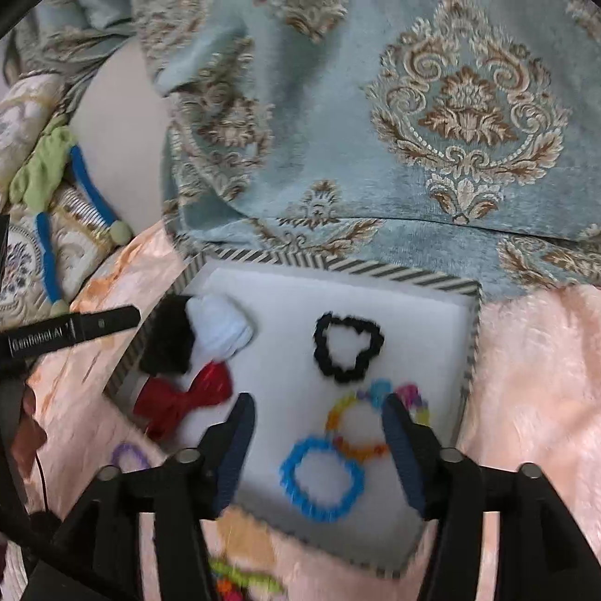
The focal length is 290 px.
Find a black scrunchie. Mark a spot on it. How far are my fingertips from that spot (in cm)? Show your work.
Where the fingertips would meet: pixel (316, 406), depth ≈ 12.9 cm
Black scrunchie: pixel (340, 374), depth ≈ 23.0 cm
Forward = object depth − fingertip depth = 23.0 − 12.9 = 10.1 cm
Right of the fingertips ≈ 2.0 cm
Down from the fingertips ≈ 0.1 cm
Distance = √(forward² + right² + down²) = √(10.1² + 2.0² + 0.1²) = 10.3 cm
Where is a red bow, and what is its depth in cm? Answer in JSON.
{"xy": [161, 403], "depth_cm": 23.6}
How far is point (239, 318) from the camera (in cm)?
26.6
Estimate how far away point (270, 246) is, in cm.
36.6
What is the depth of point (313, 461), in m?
0.197
